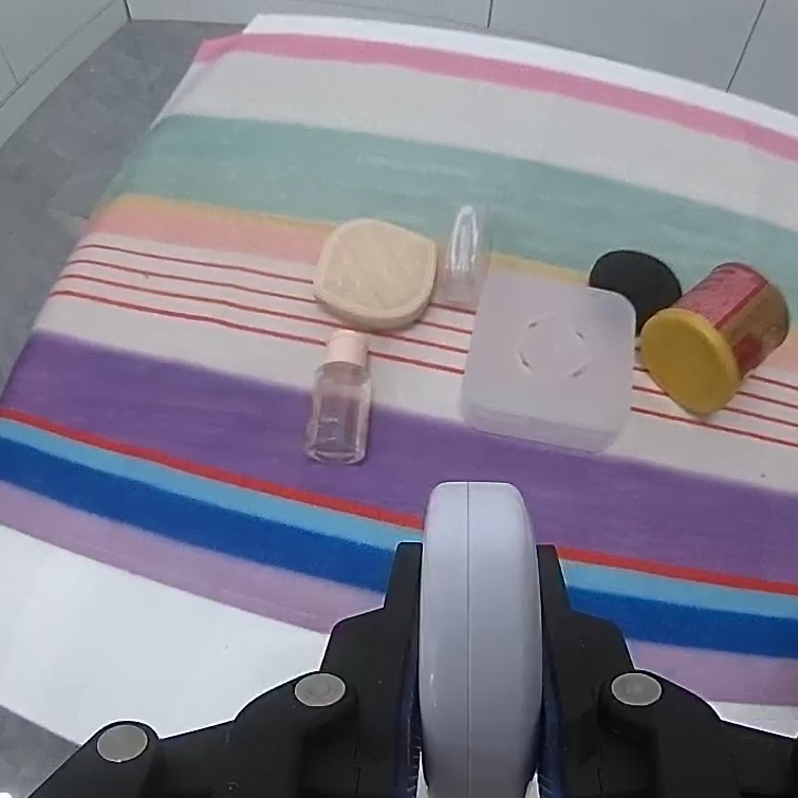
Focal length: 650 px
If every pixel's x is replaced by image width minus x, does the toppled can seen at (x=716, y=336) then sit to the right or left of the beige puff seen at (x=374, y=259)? left
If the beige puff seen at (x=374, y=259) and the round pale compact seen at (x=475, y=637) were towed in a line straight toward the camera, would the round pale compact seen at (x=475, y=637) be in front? yes
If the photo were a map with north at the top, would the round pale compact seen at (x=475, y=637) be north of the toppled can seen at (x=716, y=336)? no
